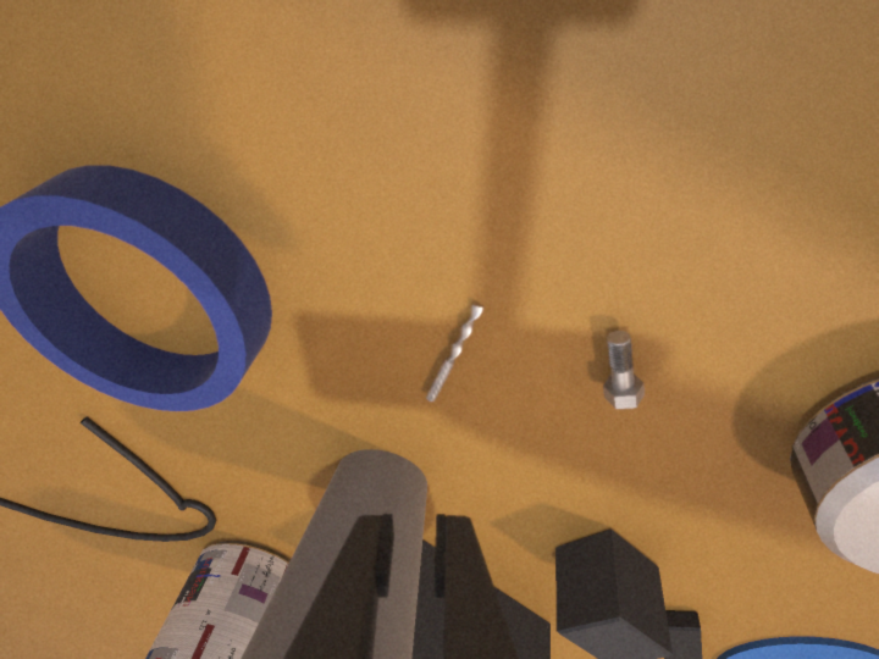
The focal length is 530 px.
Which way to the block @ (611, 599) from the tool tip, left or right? right
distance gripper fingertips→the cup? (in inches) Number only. 3.7
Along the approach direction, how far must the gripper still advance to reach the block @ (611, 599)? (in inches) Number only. 1.9
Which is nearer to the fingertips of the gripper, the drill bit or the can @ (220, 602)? drill bit
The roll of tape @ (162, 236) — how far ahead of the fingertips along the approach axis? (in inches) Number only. 2.5
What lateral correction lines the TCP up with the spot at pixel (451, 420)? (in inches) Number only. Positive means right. 0.4
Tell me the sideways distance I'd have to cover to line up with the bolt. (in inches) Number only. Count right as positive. 2.8
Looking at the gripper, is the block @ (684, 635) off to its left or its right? right
